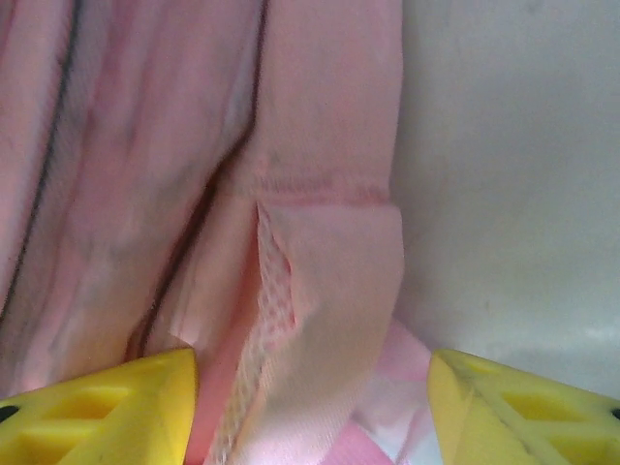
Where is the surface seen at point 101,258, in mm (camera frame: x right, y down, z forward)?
(-41, 5, 76)

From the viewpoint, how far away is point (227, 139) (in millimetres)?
82

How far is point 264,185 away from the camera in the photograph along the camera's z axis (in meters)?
0.082

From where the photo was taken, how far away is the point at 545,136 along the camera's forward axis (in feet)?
0.312

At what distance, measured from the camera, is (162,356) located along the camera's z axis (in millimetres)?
85

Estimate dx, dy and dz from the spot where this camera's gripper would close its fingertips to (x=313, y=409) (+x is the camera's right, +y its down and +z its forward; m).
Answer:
(0.000, 0.008, -0.005)

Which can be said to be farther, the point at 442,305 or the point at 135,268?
the point at 442,305

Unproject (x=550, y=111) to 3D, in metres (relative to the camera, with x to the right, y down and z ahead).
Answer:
(0.060, -0.030, 0.093)

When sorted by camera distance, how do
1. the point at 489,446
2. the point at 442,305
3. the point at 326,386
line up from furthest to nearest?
the point at 442,305 → the point at 326,386 → the point at 489,446

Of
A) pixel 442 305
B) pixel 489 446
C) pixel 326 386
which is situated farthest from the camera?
pixel 442 305

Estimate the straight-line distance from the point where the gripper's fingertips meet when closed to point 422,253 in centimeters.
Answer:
4.9

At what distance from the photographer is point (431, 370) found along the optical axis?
9.1cm

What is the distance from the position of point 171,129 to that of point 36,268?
3.8 cm

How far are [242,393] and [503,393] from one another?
0.054 meters

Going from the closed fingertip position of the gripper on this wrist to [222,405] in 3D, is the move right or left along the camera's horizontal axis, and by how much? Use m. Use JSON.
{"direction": "left", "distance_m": 0.023}

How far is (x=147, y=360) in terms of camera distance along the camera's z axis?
82mm

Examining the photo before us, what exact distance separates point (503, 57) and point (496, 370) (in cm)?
7.5

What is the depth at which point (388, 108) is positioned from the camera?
92 millimetres

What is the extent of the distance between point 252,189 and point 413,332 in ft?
0.251

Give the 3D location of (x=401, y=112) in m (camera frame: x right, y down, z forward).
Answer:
(0.027, -0.034, 0.109)

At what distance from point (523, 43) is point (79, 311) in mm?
118

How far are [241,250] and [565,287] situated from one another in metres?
0.087

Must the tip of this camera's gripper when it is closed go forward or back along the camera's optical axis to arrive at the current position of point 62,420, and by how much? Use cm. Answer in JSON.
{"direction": "back", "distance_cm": 3.4}

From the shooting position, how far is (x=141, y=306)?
84 millimetres

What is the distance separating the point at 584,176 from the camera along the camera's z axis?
0.094m

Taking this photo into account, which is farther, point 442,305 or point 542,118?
point 442,305
